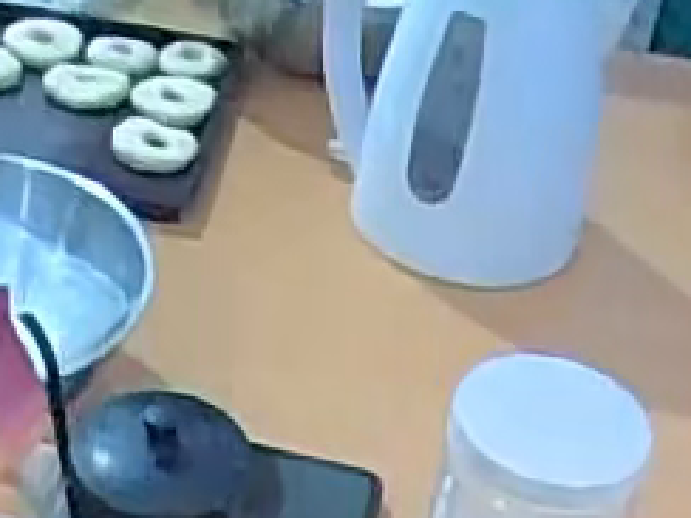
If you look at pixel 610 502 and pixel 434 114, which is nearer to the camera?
pixel 610 502

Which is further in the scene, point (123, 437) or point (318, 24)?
point (318, 24)

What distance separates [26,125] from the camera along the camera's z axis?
112.6cm

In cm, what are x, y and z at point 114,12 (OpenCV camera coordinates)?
(-18.6, -19.9, 125.4)

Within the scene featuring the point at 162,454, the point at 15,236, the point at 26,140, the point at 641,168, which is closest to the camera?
the point at 162,454

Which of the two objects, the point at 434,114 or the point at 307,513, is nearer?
the point at 307,513

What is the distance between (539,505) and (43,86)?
59.8 cm

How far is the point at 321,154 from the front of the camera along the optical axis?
1148mm

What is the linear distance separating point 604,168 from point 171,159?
0.38m

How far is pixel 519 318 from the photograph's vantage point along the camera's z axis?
1.02 m

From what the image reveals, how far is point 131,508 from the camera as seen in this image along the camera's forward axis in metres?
0.69

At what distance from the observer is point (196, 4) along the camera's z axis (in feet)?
4.20

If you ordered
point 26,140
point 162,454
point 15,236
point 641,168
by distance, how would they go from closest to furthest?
point 162,454, point 15,236, point 26,140, point 641,168

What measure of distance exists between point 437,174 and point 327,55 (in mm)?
175

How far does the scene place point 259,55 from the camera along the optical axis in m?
1.21

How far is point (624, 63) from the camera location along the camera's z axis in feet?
4.26

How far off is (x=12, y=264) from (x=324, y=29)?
1.119 ft

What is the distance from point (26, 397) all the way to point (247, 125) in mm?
470

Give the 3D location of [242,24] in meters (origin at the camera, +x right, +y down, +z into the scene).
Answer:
(-0.078, -0.177, 1.179)

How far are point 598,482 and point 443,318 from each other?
0.33 metres

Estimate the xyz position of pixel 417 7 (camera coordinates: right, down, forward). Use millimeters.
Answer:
(51, -178, 1115)

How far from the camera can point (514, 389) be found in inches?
29.59

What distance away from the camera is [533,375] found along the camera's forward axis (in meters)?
0.76
